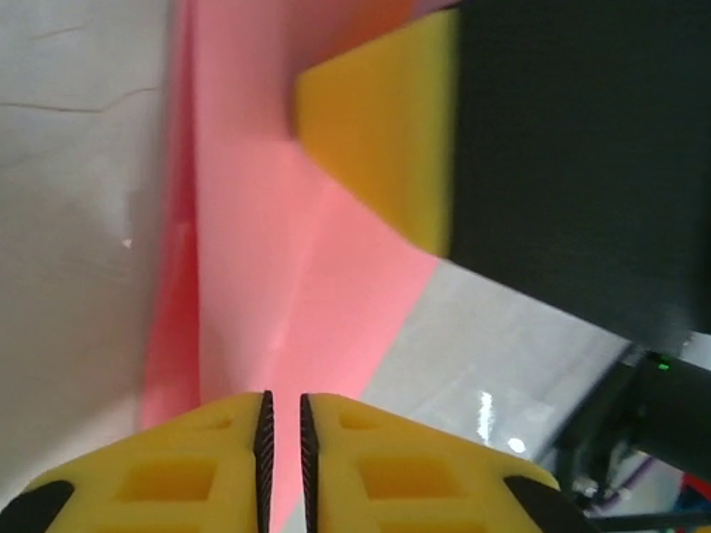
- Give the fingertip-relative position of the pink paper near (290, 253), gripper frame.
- Right 1 millimetre, up 12 millimetres, forward 35 millimetres.
